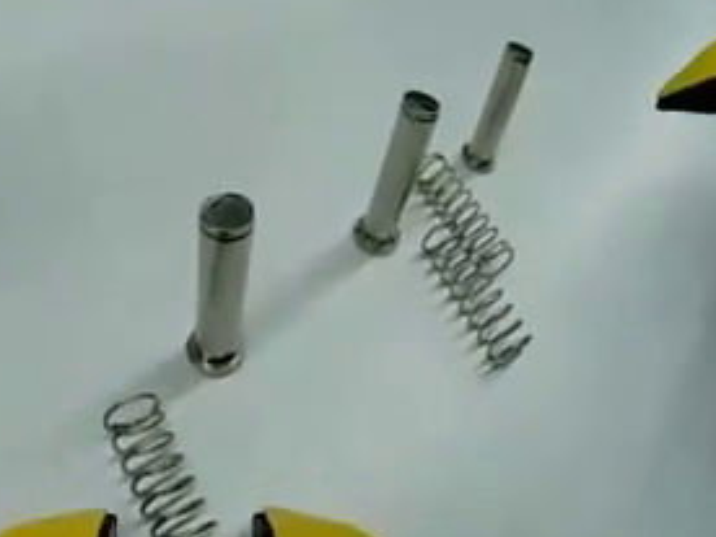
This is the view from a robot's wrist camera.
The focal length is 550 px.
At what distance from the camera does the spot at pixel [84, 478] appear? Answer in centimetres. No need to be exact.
approx. 12 centimetres
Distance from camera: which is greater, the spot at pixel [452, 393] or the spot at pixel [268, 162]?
the spot at pixel [268, 162]
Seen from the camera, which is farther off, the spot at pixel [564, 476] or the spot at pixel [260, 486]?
the spot at pixel [564, 476]
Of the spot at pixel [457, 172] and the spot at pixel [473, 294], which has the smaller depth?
the spot at pixel [473, 294]
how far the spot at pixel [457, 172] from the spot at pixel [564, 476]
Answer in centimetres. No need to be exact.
approx. 13 centimetres
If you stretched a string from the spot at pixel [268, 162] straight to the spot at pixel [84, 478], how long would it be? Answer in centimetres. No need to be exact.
approx. 14 centimetres
